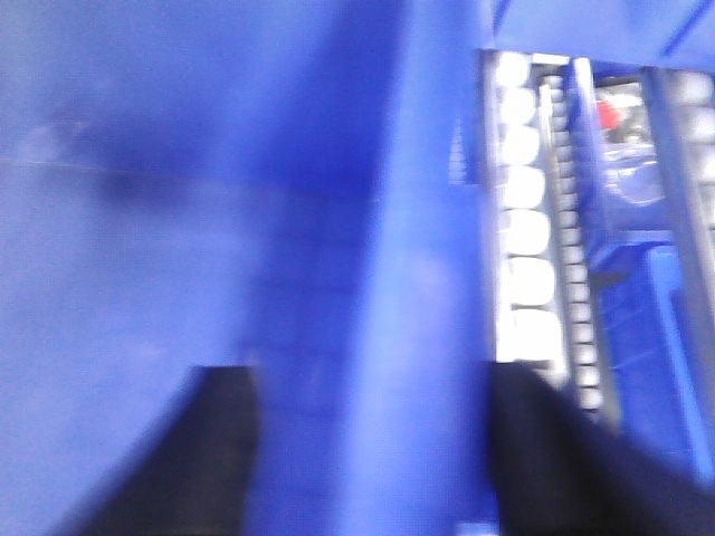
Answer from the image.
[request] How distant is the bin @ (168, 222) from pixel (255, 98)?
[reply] roughly 3.7 in
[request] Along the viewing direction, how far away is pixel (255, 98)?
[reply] roughly 9.9 in
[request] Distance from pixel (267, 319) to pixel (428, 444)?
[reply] roughly 7.1 in
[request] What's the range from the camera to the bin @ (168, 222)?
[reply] roughly 11.9 in
